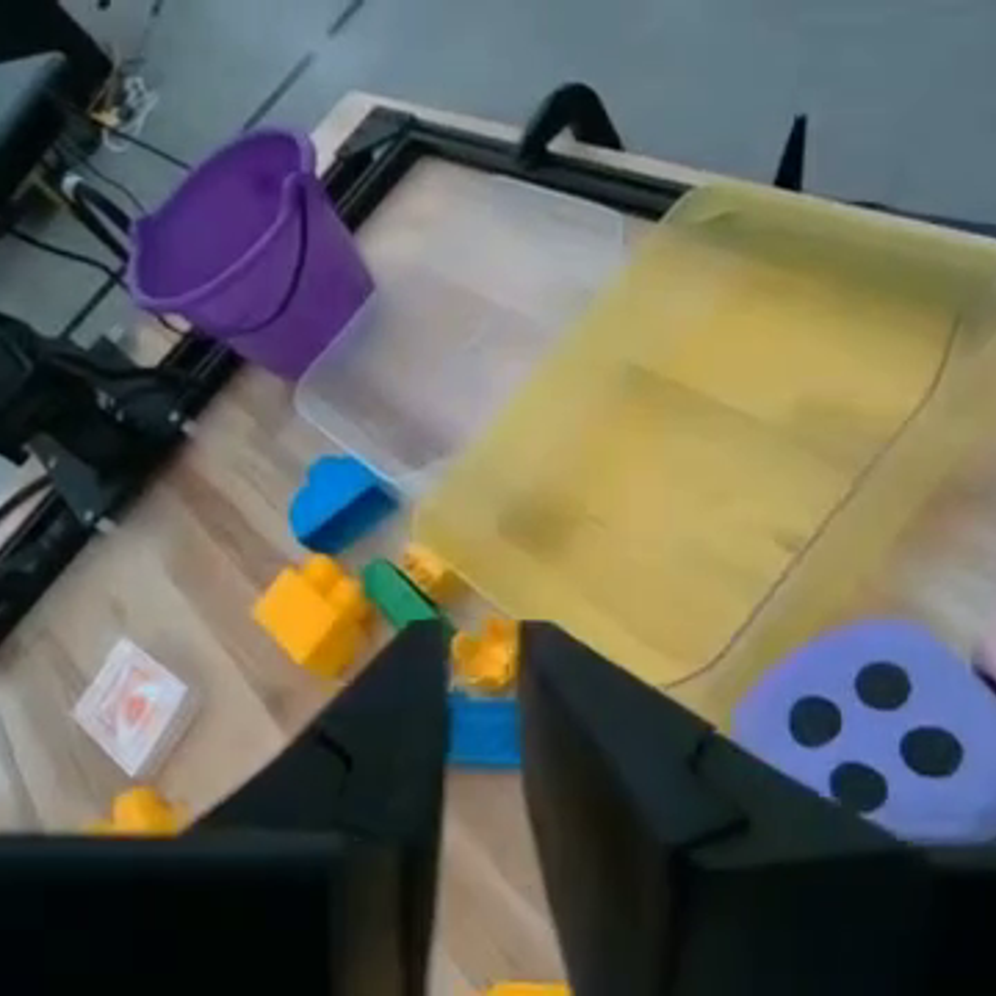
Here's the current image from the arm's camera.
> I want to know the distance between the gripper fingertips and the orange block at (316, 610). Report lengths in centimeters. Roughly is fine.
Around 44 cm to the orange block at (316, 610).
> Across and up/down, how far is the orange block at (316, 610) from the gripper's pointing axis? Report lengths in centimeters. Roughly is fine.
The gripper should go 6 cm to the left and 19 cm down.
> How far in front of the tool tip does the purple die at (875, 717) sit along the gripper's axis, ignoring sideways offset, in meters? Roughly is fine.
Around 0.16 m to go.
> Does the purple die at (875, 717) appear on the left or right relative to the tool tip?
My answer: right.
